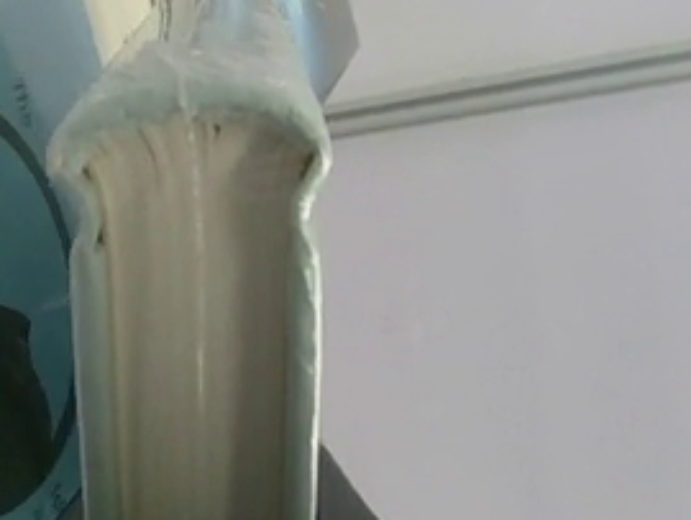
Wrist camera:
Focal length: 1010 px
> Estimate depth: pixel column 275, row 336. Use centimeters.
7.5cm
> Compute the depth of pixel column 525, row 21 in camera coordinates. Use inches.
34.4in
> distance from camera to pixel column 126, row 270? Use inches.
2.8in
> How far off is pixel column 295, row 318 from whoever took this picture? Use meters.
0.075m
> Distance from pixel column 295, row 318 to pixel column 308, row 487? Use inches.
0.6in
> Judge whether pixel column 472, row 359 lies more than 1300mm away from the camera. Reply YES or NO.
NO
